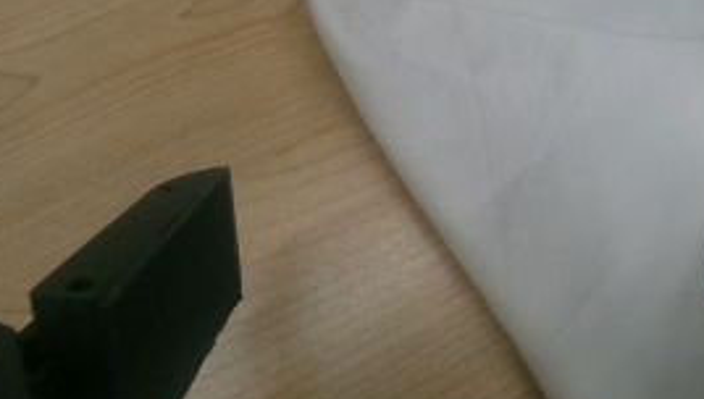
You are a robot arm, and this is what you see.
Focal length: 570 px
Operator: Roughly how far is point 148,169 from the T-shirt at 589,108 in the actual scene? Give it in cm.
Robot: 11 cm.
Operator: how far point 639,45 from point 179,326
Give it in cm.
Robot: 13 cm.
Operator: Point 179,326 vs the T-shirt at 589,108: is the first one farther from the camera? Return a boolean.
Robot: False
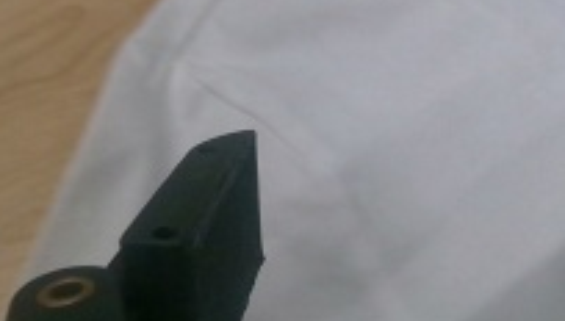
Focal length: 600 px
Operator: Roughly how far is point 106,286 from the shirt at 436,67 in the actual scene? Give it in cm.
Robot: 12 cm.
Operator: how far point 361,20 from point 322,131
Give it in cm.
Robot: 4 cm.
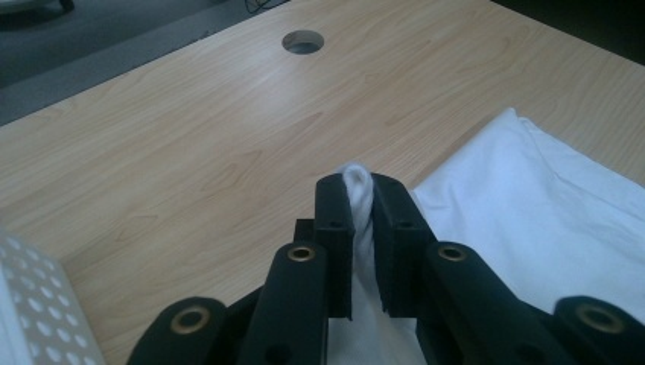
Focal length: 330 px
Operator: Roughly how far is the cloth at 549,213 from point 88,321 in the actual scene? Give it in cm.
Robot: 33 cm.
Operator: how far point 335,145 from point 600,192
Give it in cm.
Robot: 21 cm.
